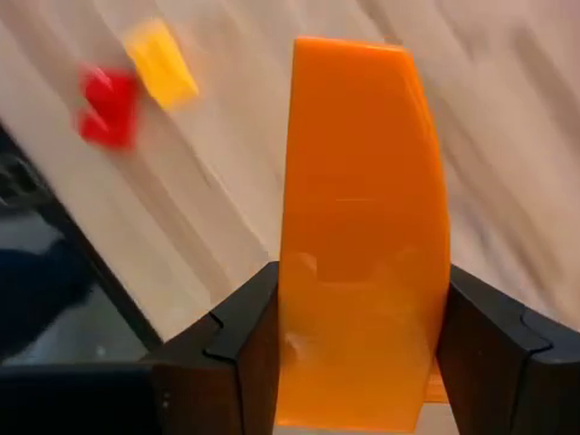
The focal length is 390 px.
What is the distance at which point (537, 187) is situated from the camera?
0.930ft

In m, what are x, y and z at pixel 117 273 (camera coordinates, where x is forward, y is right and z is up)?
(0.386, -0.161, -0.053)

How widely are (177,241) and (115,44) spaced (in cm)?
17.6

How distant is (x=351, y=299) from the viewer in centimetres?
8.6

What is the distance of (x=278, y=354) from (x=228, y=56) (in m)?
0.29

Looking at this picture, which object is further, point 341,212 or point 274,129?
point 274,129

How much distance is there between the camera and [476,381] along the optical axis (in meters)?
0.07

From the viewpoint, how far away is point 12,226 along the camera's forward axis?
0.40 meters

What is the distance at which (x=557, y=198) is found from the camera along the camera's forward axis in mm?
281

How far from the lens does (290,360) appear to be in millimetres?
91

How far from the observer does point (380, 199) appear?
0.268 feet

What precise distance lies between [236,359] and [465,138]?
11.11 inches

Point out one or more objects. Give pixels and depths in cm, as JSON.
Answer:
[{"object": "orange brick", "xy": [360, 230], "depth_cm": 8.3}]

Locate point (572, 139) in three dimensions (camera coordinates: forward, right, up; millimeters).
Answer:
(271, 208, 58)

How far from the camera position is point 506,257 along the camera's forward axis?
0.977 ft

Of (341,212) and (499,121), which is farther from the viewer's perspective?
(499,121)

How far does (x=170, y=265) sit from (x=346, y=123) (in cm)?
32.0

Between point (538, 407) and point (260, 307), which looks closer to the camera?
point (538, 407)
